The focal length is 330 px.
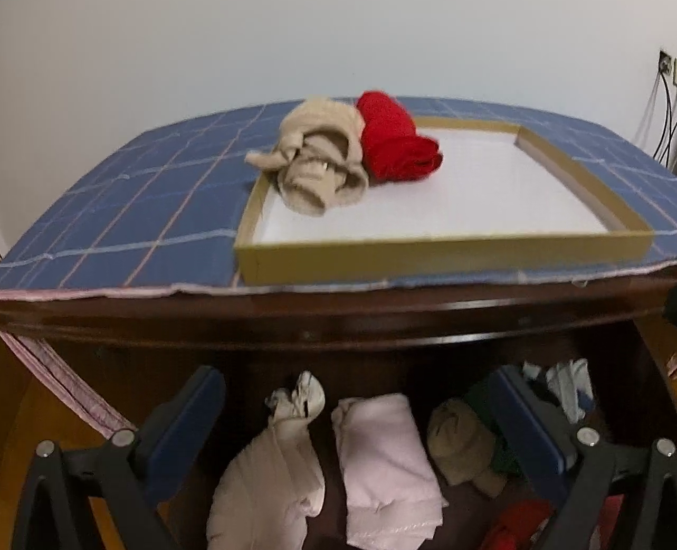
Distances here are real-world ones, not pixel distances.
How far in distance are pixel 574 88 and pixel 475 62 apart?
27.7cm

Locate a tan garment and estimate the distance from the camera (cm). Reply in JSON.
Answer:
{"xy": [316, 164], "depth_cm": 23.9}

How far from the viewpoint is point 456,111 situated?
508 mm

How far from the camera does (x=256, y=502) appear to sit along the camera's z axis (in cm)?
17.1

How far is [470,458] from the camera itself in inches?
8.24

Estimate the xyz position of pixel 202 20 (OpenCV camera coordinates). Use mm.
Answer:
(-293, -530, 476)

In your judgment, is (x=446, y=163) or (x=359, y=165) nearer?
(x=359, y=165)

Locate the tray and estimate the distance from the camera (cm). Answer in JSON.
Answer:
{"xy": [442, 257], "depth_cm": 17.7}

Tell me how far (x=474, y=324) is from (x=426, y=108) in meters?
0.473

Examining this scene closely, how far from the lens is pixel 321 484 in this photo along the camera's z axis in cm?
20.0

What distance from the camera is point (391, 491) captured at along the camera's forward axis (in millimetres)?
194

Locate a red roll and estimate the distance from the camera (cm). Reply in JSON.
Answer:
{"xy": [397, 139], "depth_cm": 24.7}

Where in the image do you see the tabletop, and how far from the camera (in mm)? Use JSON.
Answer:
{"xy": [115, 212], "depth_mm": 303}

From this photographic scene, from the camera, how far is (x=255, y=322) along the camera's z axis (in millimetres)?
189

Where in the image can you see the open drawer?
(648,391)

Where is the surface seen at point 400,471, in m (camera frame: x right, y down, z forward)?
(0.044, 0.145, 0.204)

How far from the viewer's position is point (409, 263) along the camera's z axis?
7.08 inches

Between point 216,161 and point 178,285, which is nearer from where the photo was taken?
point 178,285

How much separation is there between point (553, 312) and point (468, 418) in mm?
104

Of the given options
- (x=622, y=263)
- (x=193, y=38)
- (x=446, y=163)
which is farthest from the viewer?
(x=193, y=38)

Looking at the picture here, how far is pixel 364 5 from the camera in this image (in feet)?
1.539

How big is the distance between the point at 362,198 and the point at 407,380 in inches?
6.94
